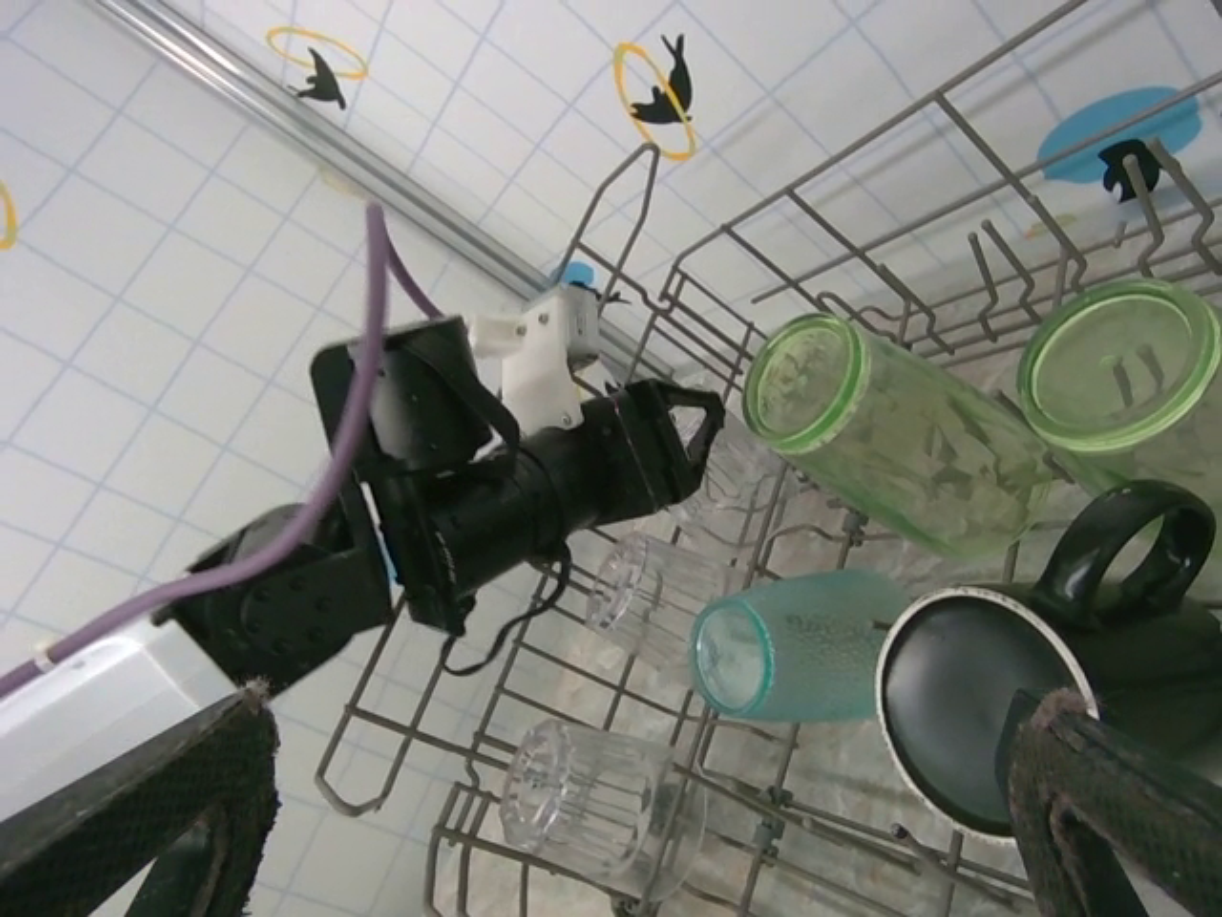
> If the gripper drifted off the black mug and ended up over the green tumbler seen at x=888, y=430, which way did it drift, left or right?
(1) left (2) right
(1)
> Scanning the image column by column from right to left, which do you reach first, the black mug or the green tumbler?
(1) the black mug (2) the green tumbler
(1)
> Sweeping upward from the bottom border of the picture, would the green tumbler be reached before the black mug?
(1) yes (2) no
(2)
